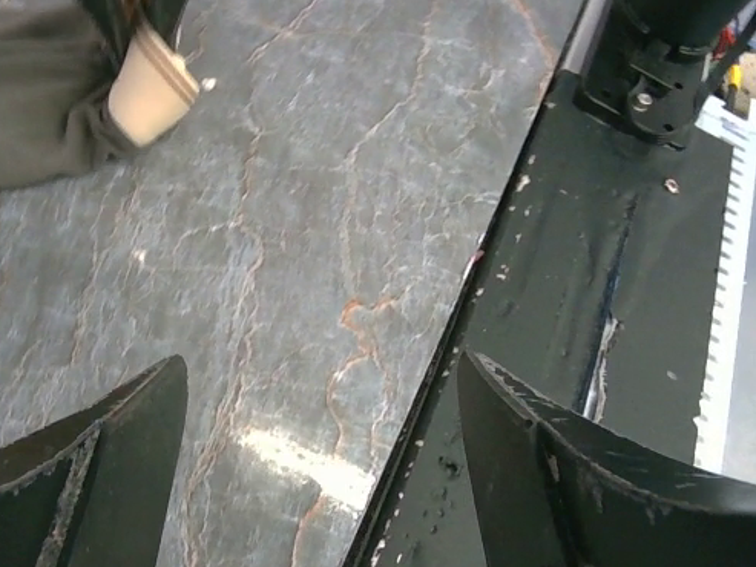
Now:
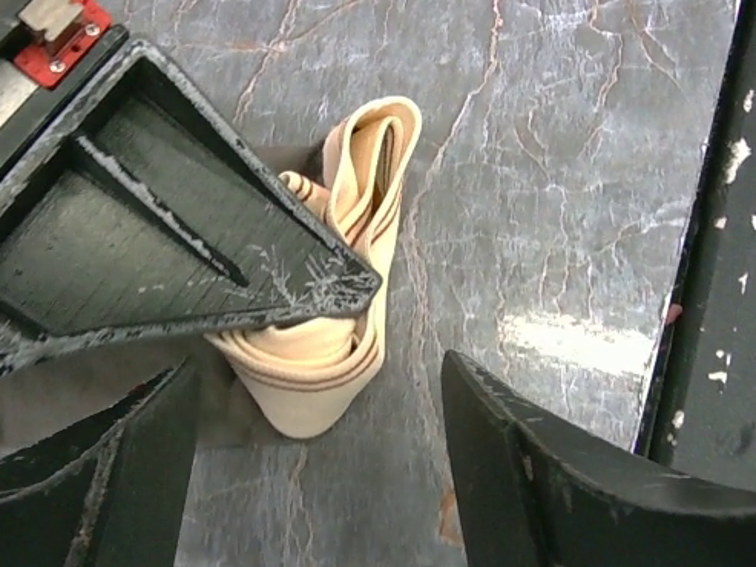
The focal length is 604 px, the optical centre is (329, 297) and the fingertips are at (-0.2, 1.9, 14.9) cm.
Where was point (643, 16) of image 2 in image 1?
[490, 104]
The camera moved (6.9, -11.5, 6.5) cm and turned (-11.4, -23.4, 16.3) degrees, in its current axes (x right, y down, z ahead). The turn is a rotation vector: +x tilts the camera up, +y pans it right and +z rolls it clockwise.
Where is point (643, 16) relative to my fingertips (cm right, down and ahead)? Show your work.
Match in image 1: (490, 104)
Lens distortion: small
Without the rotation = (490, 104) rotated by (11.4, 23.4, -16.3) degrees = (731, -196)
Shift in y = -196 − 16 = -212 px
Pixels from centre = -196 − 297 = -493 px
Depth = (focal length × move down − pixels from centre × move ahead) ÷ shift = (604 × (-11.5) − (-493) × 6.5) ÷ (-212) = (-6946 − (-3204.5)) ÷ (-212) = -3741.5 ÷ (-212) = 17.6 cm
Right of the camera ≈ 9.2 cm
Down from the camera ≈ -8.4 cm
Offset = (right, down, depth) − fingertips = (9.2, -8.4, 17.6) − (-0.2, 1.9, 14.9) = (9.4, -10.3, 2.7) cm
Between the fingers? no
